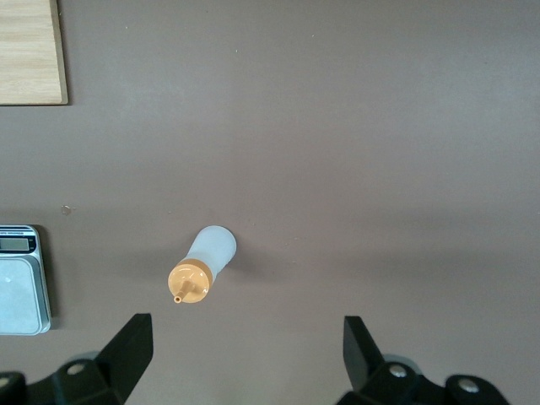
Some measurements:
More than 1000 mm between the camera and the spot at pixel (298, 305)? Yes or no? No.
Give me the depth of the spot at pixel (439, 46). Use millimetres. 482 mm.
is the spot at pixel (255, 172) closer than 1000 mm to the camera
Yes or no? Yes.
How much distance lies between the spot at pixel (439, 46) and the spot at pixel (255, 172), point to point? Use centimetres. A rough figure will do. 34 cm.
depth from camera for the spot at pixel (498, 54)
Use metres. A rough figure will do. 0.48 m.
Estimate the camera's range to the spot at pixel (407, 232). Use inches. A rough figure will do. 21 in.
